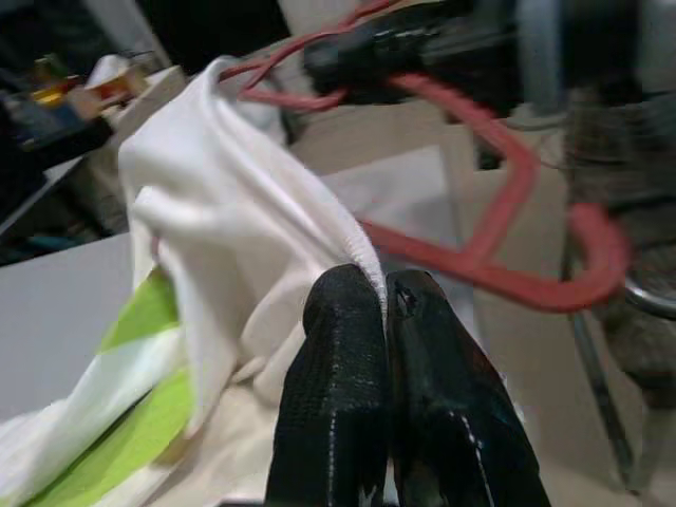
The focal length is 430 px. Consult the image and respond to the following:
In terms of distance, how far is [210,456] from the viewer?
0.209 m

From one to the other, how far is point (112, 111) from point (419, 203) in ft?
3.002

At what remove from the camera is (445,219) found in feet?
1.090

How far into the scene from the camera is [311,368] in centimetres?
6.3

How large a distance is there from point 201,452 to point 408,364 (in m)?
0.186

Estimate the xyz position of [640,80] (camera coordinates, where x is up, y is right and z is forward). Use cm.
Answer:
(6.8, 11.7, 16.4)

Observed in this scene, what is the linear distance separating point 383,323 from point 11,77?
114.8 centimetres

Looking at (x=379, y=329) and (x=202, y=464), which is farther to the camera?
(x=202, y=464)

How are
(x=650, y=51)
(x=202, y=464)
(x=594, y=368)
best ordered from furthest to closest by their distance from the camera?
(x=594, y=368)
(x=202, y=464)
(x=650, y=51)

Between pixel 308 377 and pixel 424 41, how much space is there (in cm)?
16.1

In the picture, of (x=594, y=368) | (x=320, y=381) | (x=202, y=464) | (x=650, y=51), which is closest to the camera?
(x=320, y=381)

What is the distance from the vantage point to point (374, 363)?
63 mm

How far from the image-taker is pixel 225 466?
0.675 feet

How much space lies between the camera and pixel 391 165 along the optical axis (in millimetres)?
419

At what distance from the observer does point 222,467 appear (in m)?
0.206

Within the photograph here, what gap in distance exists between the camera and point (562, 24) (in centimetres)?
15.2

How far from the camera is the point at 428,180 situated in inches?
14.92

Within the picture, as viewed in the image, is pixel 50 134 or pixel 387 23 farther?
pixel 50 134

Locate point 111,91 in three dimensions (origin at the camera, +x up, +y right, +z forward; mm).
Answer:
(403, -562, 1045)

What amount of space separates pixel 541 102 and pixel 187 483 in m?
0.234

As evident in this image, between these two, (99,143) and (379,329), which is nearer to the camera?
(379,329)

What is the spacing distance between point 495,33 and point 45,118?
1017mm

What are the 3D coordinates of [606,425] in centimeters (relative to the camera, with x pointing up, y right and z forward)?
(-32.1, 50.4, 80.2)
